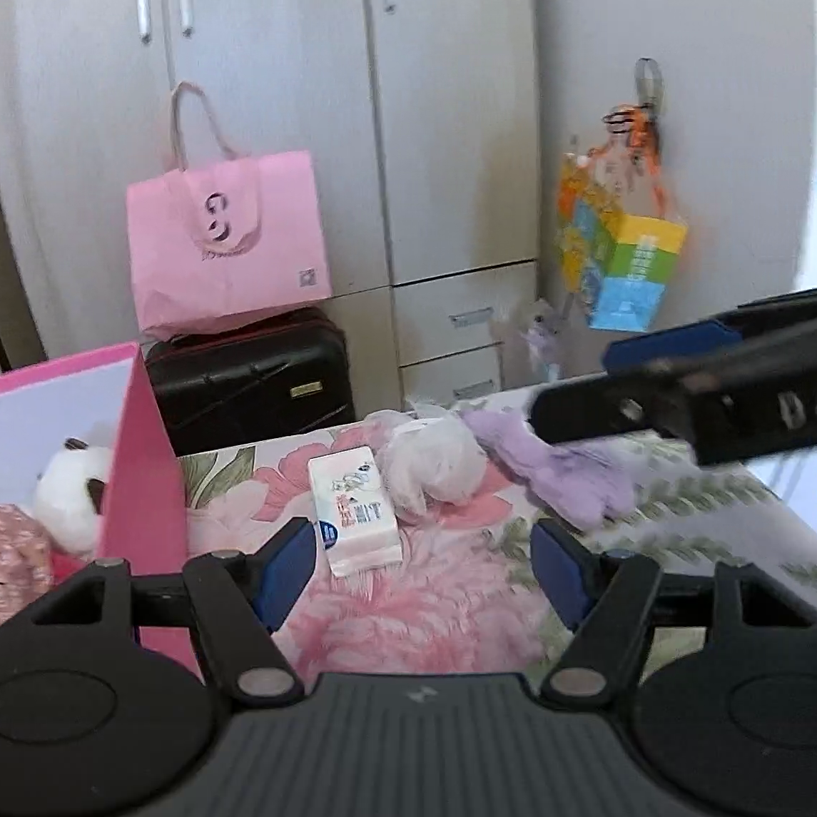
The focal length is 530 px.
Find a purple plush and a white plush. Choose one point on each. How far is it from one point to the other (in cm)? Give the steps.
Purple plush: pixel (562, 473), depth ≈ 29.4 cm
White plush: pixel (433, 466), depth ≈ 29.1 cm
Difference in the image plane ≈ 7.4 cm
Depth difference = 29.4 − 29.1 = 0.3 cm
Straight-line distance = √(difference in the image plane² + depth difference²) = √(7.4² + 0.3²) = 7.4 cm
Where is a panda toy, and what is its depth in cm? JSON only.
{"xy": [68, 489], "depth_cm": 23.8}
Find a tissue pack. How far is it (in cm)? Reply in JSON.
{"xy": [353, 510], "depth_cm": 29.0}
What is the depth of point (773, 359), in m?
0.099
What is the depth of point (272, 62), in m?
0.737
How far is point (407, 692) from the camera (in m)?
0.059
